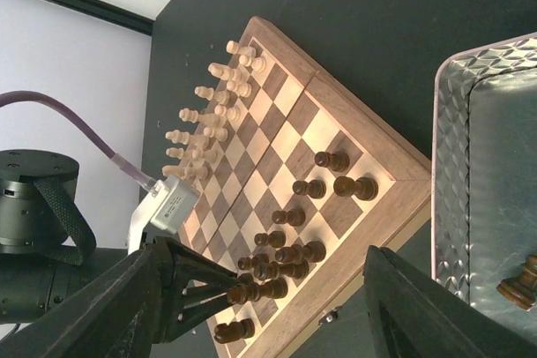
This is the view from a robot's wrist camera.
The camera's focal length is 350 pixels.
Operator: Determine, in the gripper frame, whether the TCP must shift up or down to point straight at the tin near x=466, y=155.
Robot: Down
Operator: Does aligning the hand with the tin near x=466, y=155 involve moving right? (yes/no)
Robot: Yes
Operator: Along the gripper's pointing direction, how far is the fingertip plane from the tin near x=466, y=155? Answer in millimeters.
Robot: 120mm
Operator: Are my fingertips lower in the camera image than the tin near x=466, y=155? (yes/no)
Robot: Yes
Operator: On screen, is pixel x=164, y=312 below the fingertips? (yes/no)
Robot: Yes
